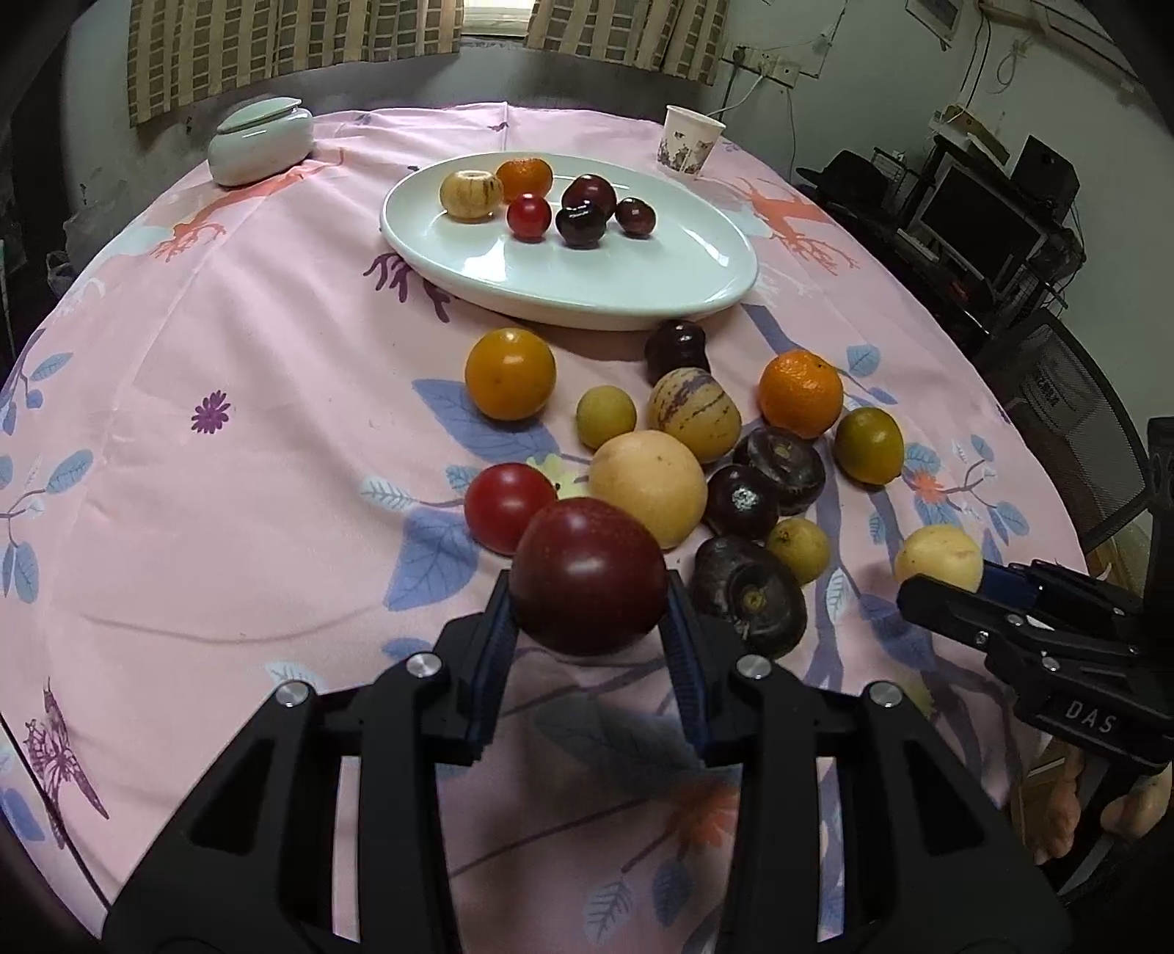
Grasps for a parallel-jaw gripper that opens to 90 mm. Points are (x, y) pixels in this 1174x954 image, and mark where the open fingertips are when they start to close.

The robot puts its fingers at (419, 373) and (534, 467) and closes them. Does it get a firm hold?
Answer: No

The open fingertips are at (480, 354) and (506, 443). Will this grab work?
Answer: Yes

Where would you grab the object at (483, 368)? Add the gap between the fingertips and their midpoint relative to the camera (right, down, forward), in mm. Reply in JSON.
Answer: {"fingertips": [[464, 359], [556, 435]], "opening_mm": 60, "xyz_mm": [-34, -30, 190]}

